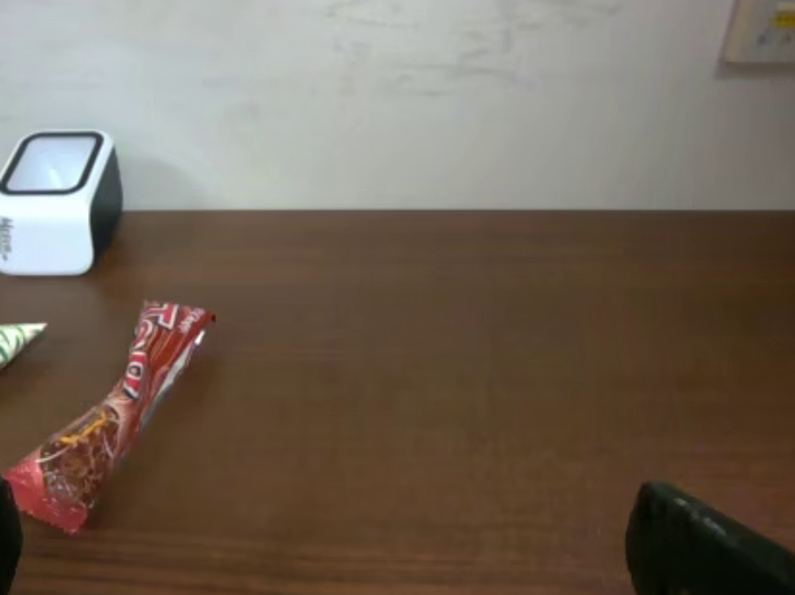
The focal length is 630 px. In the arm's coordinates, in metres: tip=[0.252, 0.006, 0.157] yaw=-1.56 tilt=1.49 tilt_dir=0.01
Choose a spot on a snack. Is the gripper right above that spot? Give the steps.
Snack: at (58, 478)
Going straight down, the gripper lands: below the image
Error right in the image ≈ -0.132 m
Error up in the image ≈ 0.152 m
Image right, in the arm's axes = (cos(yaw), sin(yaw)) = (cos(-1.56), sin(-1.56)) = (0.011, -1.000)
Image up, in the arm's axes = (-sin(yaw), cos(yaw)) = (1.000, 0.011)
Move = error right × image right + error up × image up = -0.132 × (0.011, -1.000) + 0.152 × (1.000, 0.011) = (0.151, 0.134) m
Target = tip + move = (0.252, 0.006) + (0.151, 0.134) = (0.403, 0.140) m
Distance to move = √(0.151² + 0.134²) = 0.202 m
Lined up (within 0.02 m)? 0.202 ≥ 0.02, so no
